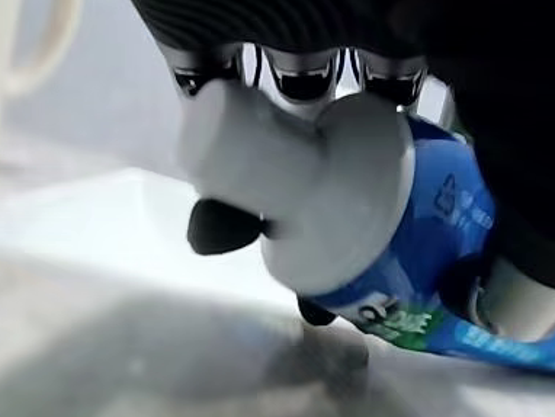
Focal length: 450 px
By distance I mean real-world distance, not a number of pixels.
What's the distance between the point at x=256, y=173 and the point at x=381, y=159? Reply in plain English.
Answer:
Just about 2.9 centimeters.
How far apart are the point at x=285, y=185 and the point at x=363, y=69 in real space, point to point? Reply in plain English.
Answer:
~4.2 centimeters
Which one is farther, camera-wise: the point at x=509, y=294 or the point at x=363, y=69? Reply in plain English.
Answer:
The farther one is the point at x=363, y=69.
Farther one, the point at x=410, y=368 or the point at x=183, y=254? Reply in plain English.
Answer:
The point at x=183, y=254 is further away.
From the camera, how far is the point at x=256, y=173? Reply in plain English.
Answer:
The camera is 10.3 centimeters from the point at x=256, y=173.
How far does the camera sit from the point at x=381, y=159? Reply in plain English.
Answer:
10.7 centimeters.
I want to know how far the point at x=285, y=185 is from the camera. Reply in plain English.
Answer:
Roughly 10.6 centimeters from the viewpoint.
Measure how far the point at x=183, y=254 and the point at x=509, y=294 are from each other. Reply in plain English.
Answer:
Somewhere around 15.9 centimeters.
